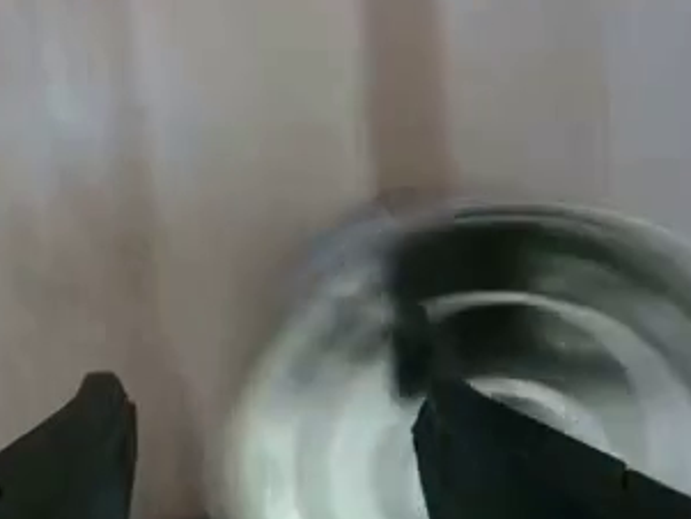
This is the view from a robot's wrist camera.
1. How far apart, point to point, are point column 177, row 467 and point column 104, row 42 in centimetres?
9.3 cm
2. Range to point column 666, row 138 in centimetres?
15.7 cm
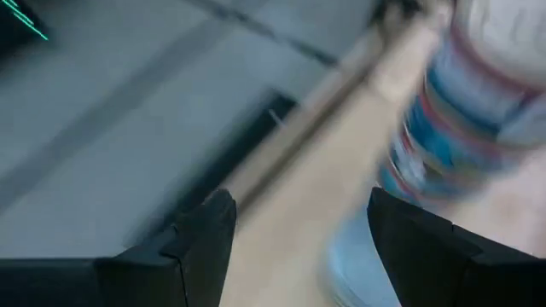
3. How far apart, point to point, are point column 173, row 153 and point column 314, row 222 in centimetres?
115.8 cm
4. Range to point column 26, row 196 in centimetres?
125.9 cm
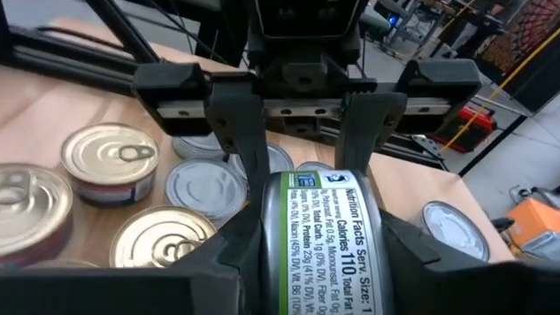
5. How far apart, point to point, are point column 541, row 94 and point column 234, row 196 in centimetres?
590.6 cm
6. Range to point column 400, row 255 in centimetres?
7.1 cm
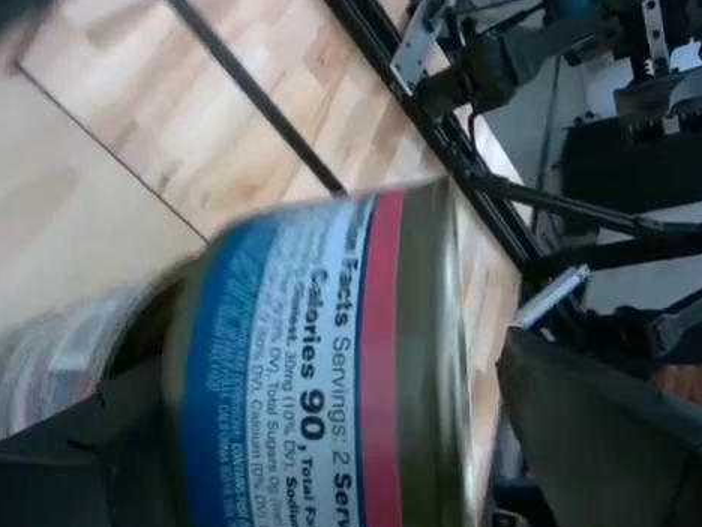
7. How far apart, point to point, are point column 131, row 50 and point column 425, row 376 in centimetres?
41.2 cm
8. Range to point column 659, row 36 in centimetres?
36.5 cm
